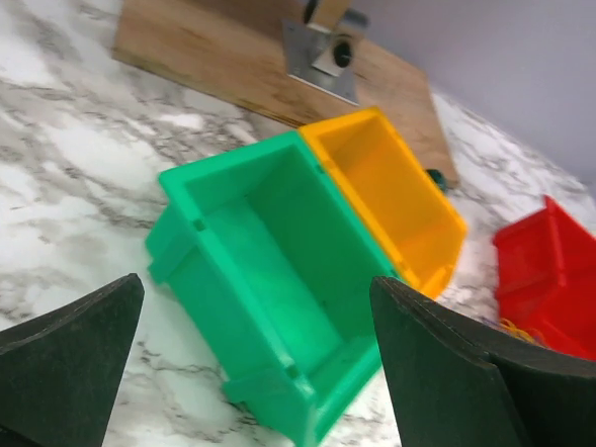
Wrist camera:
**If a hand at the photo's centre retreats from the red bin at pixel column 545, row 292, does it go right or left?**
left

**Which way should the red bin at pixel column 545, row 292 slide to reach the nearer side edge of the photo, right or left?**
right

